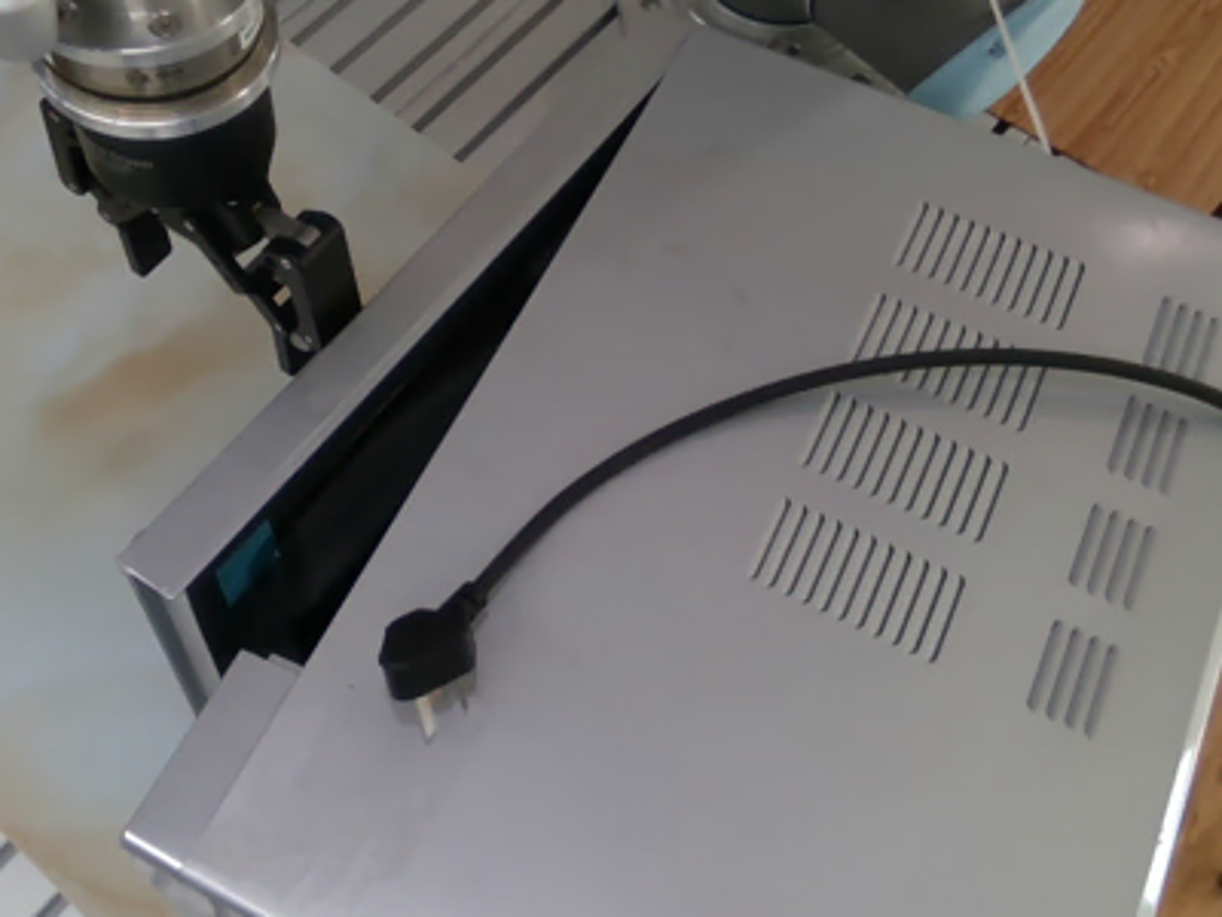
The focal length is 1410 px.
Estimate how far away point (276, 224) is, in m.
0.55
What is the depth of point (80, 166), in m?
0.61
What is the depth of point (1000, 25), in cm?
84.5
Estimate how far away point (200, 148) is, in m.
0.51
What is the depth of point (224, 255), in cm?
56.8
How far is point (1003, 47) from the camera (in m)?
0.85
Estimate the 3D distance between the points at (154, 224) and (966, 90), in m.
0.52
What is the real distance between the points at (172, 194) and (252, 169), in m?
0.03
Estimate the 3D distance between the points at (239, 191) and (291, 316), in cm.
6.8
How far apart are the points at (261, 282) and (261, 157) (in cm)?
5.9
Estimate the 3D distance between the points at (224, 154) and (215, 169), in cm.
0.7
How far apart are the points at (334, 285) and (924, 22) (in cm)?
48.0
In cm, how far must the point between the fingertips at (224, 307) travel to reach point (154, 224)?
4.9
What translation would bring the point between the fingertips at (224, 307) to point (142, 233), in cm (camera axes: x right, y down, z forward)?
-3.6, -3.2, -0.9
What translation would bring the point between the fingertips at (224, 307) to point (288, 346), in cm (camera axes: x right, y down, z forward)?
3.5, 2.1, -3.8
